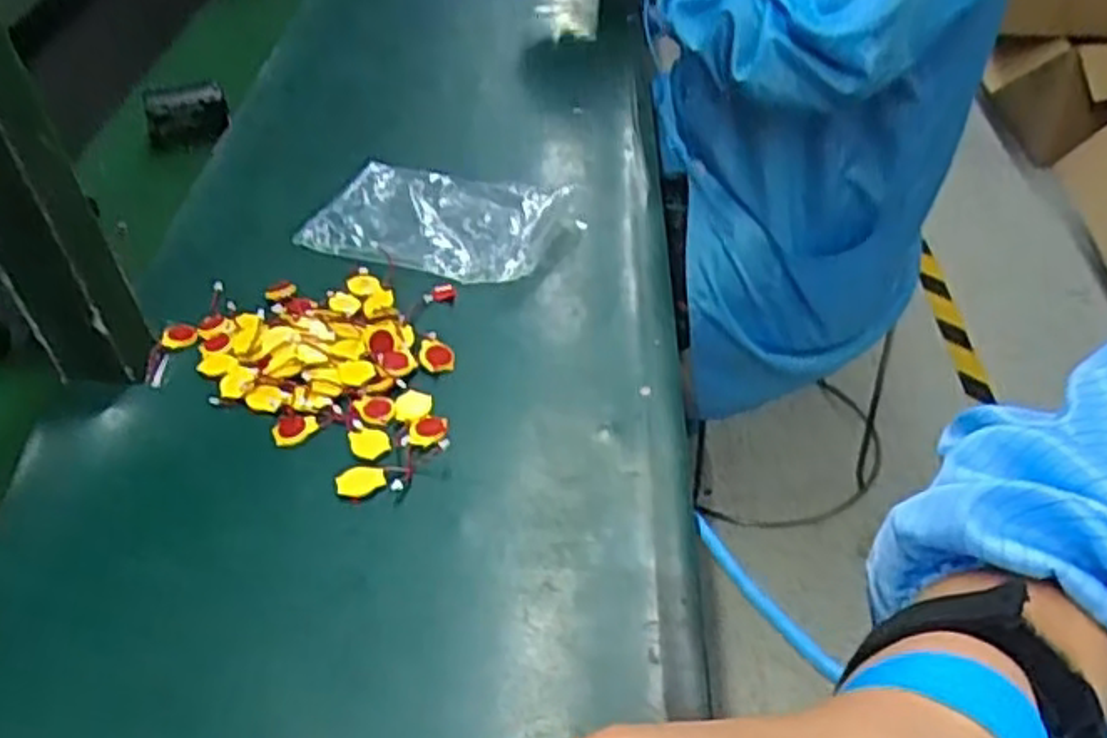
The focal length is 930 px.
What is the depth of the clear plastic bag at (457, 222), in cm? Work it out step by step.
Edges: (293, 243), (583, 225)
True size: about 20.4 cm
Size in the image = sqrt((583 - 293)^2 + (243 - 225)^2) = 291 px
Distance from the camera = focal length * true size / size in the image = 930 * 20.4 / 291 = 65.2 cm
